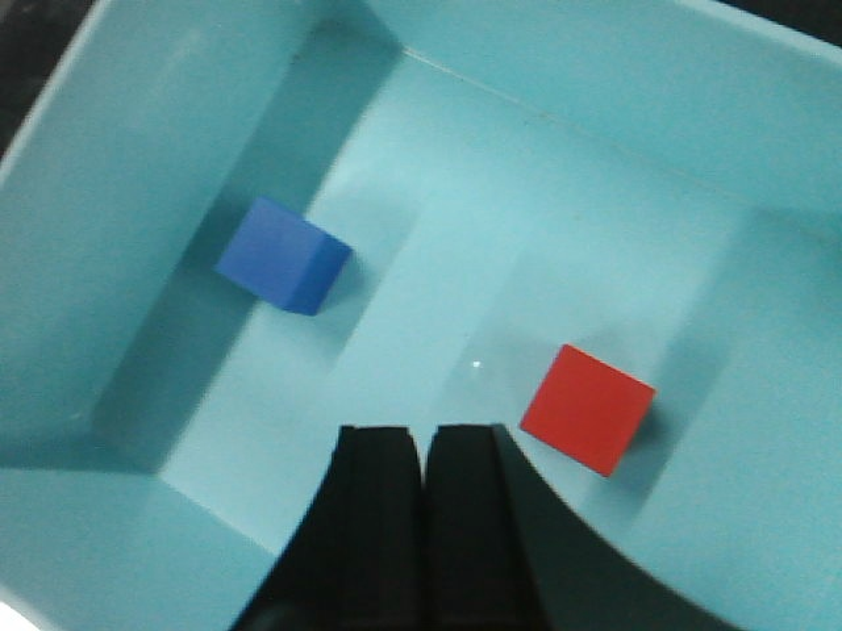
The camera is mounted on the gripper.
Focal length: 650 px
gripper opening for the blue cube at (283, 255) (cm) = 4.8
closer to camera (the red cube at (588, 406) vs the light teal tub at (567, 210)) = red cube
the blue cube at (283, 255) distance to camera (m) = 0.272
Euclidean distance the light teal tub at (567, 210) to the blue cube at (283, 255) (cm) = 12.5
